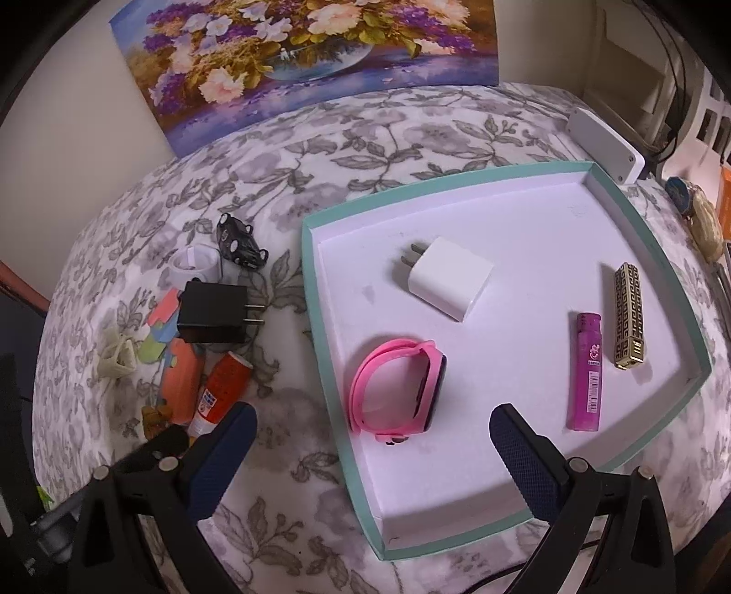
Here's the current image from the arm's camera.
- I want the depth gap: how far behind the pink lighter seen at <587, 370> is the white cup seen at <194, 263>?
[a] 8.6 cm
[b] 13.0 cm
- [a]
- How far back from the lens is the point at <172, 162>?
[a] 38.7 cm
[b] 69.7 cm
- [a]
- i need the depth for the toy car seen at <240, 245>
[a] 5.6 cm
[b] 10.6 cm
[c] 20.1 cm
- [c]
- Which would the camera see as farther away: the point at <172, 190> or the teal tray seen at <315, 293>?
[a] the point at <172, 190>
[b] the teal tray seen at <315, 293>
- [a]
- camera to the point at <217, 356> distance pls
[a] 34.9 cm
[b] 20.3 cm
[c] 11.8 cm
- [b]
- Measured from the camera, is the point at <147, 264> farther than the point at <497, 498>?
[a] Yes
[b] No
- [a]
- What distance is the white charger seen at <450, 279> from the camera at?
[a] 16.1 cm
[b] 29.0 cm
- [a]
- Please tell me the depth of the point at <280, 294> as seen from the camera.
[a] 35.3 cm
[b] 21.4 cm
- [b]
